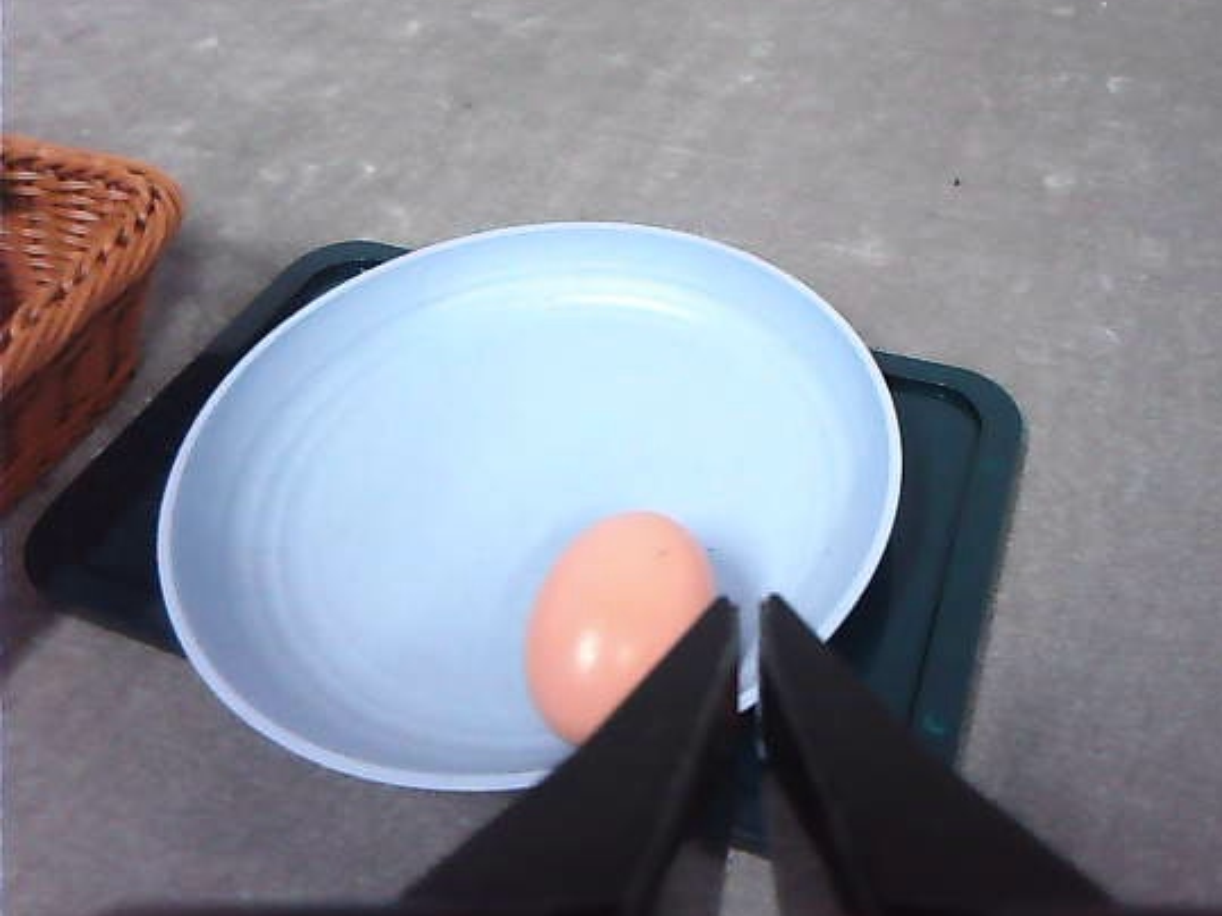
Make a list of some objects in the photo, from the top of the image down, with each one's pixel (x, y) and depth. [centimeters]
brown wicker basket: [85, 232]; 34.7 cm
light blue plate: [361, 527]; 29.8 cm
orange egg-shaped object: [620, 597]; 23.5 cm
black tray: [914, 635]; 27.3 cm

